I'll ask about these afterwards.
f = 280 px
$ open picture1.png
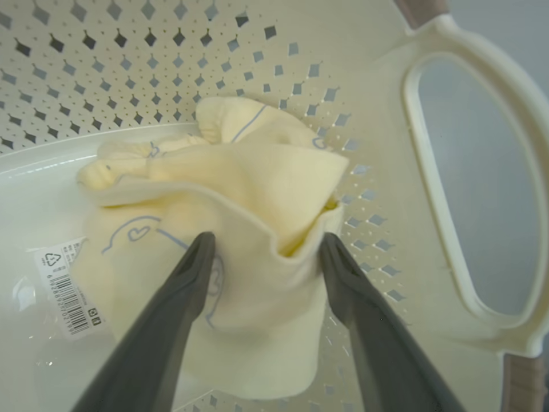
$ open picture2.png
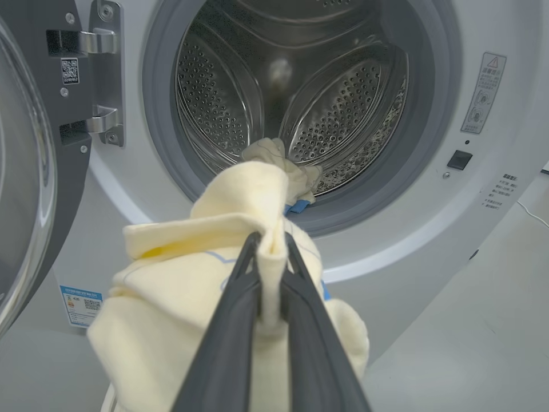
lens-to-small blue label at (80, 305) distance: 46.0 cm
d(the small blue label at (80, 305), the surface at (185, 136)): 35.5 cm
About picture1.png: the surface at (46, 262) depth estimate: 17.3 cm
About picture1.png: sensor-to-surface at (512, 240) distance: 37.5 cm
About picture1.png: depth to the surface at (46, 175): 16.4 cm
